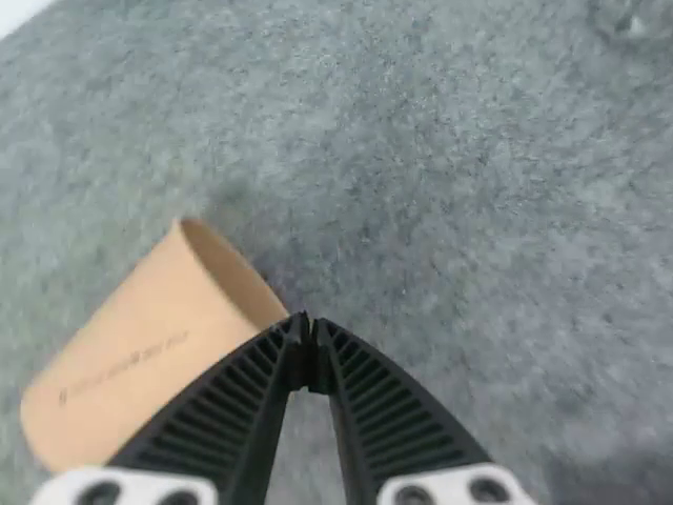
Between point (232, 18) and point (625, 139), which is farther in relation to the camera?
point (232, 18)

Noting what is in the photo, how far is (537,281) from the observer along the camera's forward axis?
0.218 m

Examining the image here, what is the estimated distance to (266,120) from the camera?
0.255 meters

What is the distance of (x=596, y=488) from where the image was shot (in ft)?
0.629

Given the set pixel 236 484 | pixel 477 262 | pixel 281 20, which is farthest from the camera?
pixel 281 20

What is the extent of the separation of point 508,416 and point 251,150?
178mm

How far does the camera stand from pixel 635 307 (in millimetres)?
211

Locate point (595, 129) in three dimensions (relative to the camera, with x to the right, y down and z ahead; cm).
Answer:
(12.3, -6.1, 23.7)

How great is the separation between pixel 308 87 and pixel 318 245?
0.090 metres

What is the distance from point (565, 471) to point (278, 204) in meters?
0.175

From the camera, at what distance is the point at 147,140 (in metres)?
0.258

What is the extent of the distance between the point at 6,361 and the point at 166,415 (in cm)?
19.1

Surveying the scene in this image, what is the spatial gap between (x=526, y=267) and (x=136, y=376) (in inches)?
6.63

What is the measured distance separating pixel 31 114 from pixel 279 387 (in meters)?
0.253

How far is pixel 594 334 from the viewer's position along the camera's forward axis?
209 millimetres

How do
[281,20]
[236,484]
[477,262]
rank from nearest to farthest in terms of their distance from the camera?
[236,484] → [477,262] → [281,20]

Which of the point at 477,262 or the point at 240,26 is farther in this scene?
the point at 240,26

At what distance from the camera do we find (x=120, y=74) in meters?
0.272

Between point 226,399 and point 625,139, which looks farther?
point 625,139

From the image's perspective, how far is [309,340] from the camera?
0.421ft

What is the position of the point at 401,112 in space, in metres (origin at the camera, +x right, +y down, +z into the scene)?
(0.028, -0.074, 0.249)

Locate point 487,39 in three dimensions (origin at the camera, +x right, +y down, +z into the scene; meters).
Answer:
(0.076, -0.115, 0.257)

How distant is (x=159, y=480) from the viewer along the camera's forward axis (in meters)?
0.074
